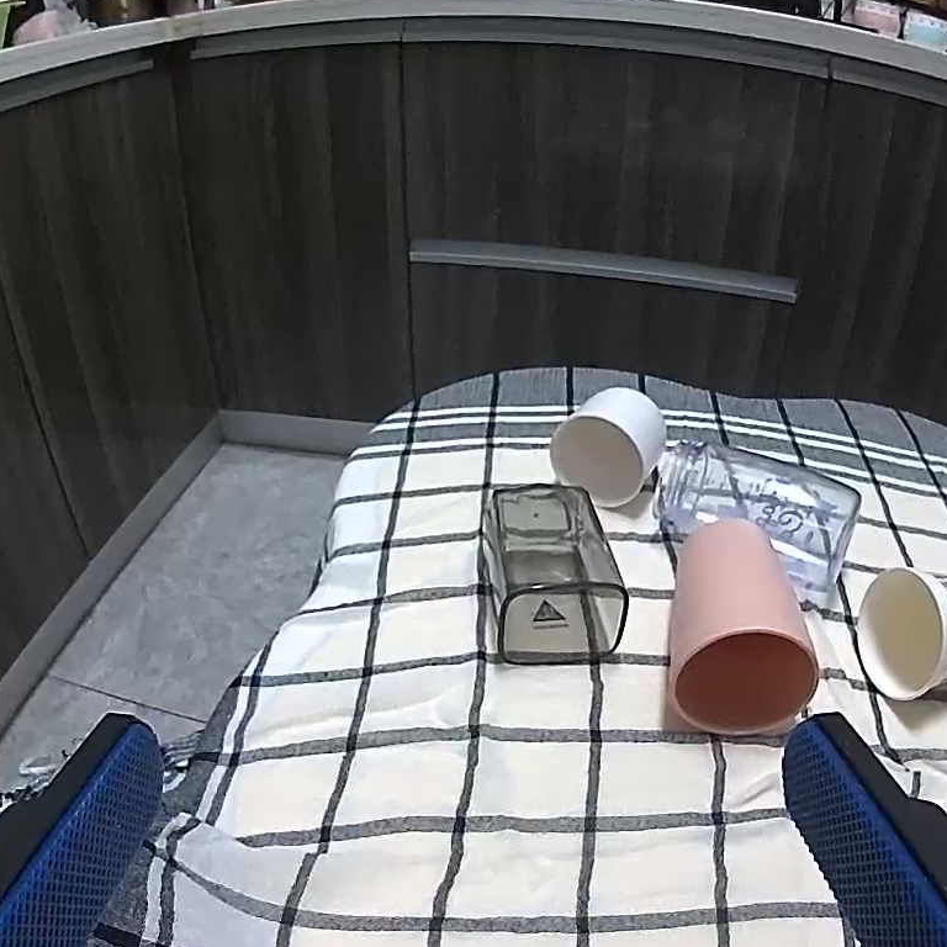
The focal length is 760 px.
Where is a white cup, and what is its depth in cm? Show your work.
Pixel: (607, 450)
Opposite edges: (571, 417), (654, 470)
Span in the image = sqrt((654 - 571)**2 + (470 - 417)**2) = 98 px
Real span ~ 6.4 cm
Distance from the camera = focal length * real span / span in the image = 760 * 6.4 / 98 = 49.6 cm
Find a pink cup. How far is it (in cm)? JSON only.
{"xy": [744, 672], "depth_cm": 35.5}
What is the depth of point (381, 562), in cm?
46.7
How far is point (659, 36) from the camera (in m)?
0.851
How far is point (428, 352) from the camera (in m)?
1.222
